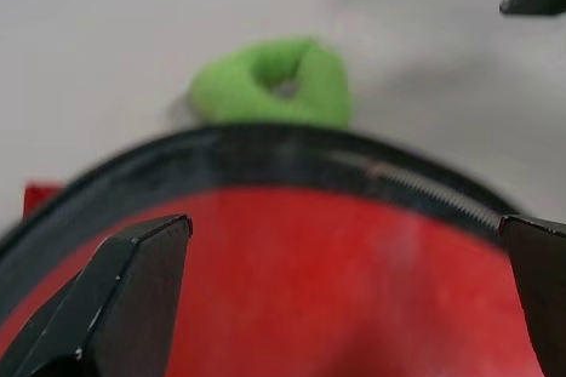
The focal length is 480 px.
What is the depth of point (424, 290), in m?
0.16
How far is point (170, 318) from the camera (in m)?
0.09
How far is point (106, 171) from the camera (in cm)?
17.3
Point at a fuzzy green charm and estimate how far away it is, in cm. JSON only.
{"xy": [234, 90], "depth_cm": 22.7}
